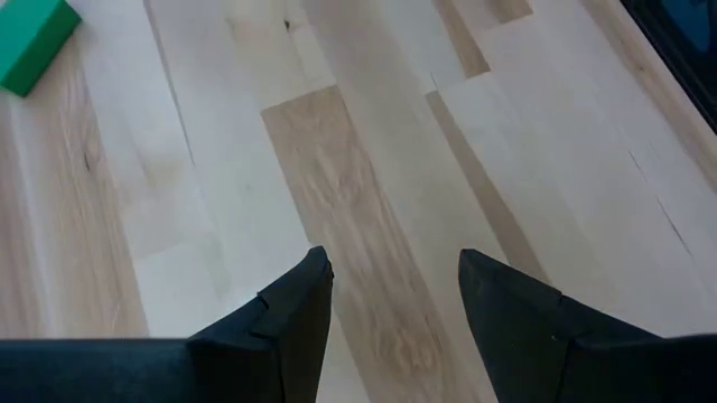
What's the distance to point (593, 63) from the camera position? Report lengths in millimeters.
212 mm.

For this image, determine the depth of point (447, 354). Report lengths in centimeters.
17.2 cm.

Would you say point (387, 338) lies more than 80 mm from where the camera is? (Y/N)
Y.

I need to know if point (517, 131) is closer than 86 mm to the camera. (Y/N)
N.

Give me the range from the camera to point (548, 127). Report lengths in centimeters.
20.1 cm.

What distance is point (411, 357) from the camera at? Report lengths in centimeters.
17.2 cm.

